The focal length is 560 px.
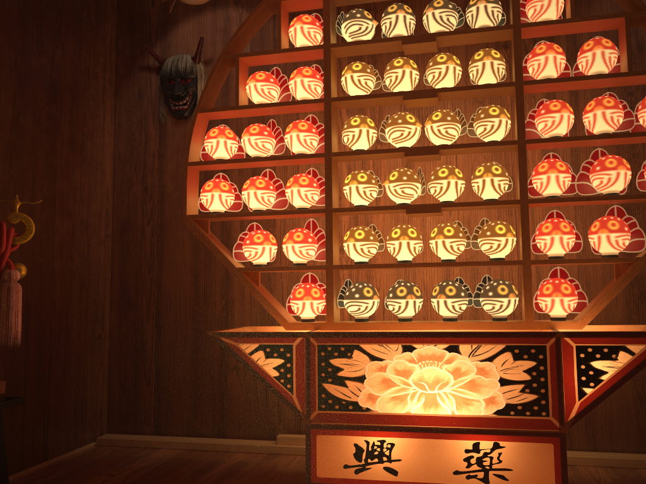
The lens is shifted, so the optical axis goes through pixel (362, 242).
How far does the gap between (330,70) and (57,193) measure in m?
1.47

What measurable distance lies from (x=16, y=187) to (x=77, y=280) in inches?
22.0

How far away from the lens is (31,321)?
2472 mm

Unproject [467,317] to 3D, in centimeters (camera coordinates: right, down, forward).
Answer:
(50, 36, 263)

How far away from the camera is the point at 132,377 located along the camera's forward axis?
2952 mm

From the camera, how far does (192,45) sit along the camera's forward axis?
3045 mm

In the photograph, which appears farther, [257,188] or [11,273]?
[257,188]

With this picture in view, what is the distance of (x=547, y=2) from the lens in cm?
205

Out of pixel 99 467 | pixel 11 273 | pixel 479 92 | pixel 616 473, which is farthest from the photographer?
pixel 99 467

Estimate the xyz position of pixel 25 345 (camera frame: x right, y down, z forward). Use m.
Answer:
(-1.47, 0.45, 2.44)

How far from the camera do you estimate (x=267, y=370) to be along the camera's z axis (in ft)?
6.64

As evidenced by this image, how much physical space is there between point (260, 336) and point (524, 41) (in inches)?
73.4

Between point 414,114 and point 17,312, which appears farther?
point 414,114

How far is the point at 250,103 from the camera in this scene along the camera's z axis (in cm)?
295

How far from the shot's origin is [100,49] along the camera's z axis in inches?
118

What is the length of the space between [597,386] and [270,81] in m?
1.66

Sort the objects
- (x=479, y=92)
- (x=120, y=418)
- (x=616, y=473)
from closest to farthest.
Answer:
(x=479, y=92) < (x=616, y=473) < (x=120, y=418)

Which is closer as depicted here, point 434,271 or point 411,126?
point 411,126

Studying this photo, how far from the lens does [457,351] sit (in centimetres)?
190

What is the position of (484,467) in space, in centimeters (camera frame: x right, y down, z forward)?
(40, 75, 185)

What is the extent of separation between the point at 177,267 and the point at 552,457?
2041 millimetres

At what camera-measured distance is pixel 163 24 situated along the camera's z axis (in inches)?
122

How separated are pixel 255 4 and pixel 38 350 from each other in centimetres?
203
